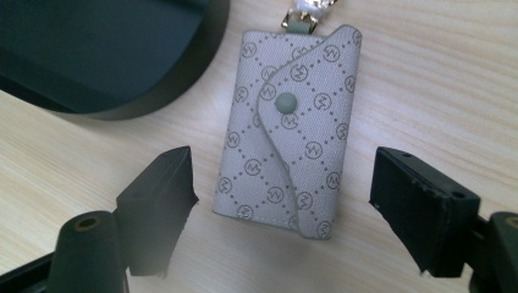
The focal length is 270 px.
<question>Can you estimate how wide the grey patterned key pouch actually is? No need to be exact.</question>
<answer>~59 millimetres</answer>
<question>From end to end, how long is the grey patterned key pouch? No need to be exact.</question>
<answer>~99 millimetres</answer>
